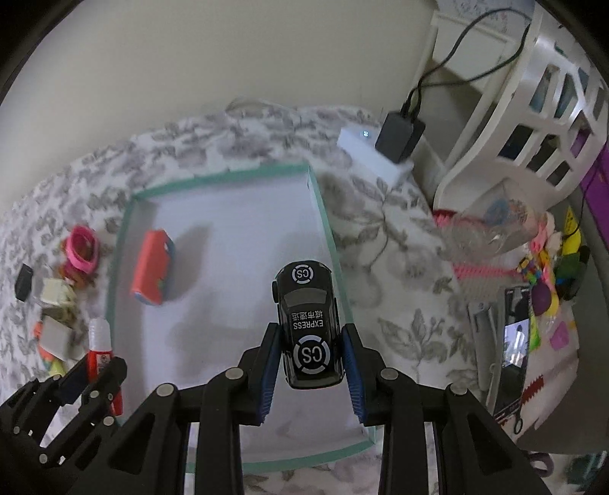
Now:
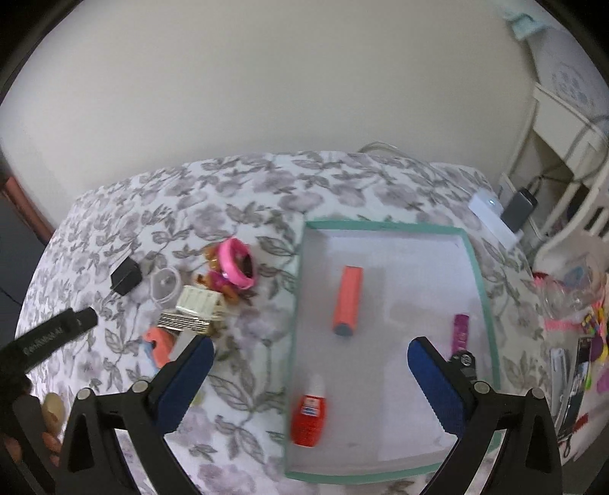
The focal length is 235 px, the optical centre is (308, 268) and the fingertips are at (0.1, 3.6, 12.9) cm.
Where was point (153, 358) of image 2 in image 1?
[38, 351]
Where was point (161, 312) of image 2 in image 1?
[40, 308]
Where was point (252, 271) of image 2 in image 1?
[93, 254]
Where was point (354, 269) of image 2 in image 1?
[153, 232]
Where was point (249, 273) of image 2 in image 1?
[90, 257]
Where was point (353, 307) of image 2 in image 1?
[146, 274]
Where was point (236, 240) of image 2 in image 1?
[81, 227]
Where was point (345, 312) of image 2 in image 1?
[138, 281]
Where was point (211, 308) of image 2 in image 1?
[63, 296]
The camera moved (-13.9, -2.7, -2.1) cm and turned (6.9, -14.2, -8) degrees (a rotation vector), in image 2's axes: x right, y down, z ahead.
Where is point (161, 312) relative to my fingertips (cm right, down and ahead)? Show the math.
Match in image 1: (40, 308)
Lens distortion: too large to triangulate
Depth by eye: about 25.5 cm
Right of the camera: about -18.9 cm
Down from the camera: about 5.7 cm
From the fingertips = (right, down, depth) - fingertips = (-18.9, 5.7, 25.5) - (0.1, 3.6, 12.9) = (-19.0, 2.1, 12.6) cm
Between the fingers? no
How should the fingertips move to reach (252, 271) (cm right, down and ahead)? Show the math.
Match in image 1: (93, 254)
Lens distortion: too large to triangulate
Depth by eye: about 28.3 cm
Right of the camera: about -7.0 cm
Down from the camera: about 0.4 cm
From the fingertips = (right, down, depth) - fingertips = (-7.0, 0.4, 28.3) - (0.1, 3.6, 12.9) = (-7.1, -3.2, 15.4) cm
Between the fingers? no
